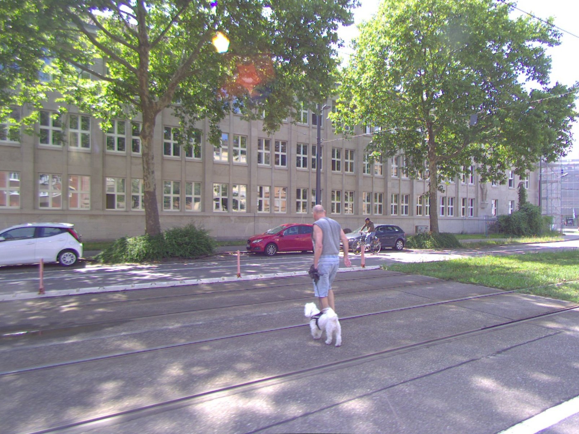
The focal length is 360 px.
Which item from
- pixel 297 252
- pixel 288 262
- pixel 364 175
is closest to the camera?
pixel 288 262

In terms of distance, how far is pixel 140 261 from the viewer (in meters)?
13.7

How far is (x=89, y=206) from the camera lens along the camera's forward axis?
2239cm

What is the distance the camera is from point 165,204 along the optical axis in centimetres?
2451

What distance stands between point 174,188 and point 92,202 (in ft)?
28.1

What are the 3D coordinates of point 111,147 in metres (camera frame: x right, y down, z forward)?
(-11.03, -4.18, 23.03)

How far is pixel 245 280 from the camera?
8.62 m

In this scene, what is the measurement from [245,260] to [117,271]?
4144 millimetres

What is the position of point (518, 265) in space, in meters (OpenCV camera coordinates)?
(7.08, 1.44, 10.56)

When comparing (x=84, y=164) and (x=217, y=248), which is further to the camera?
(x=84, y=164)

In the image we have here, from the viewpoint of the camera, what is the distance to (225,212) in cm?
2572

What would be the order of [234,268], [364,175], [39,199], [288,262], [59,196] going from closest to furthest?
[234,268], [288,262], [39,199], [59,196], [364,175]

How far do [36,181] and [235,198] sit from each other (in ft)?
44.1

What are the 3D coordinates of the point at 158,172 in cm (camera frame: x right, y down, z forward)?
(-849, -277, 2388)

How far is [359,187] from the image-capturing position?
31033 millimetres

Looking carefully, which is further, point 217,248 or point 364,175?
point 364,175

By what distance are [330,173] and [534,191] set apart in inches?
1189

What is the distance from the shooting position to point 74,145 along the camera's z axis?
22.3 metres

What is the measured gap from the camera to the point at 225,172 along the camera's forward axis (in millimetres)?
26146

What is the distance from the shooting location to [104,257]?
13856 millimetres

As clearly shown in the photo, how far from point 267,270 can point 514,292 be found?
577 cm

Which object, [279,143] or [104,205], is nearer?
[104,205]

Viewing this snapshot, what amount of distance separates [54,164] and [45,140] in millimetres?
6387
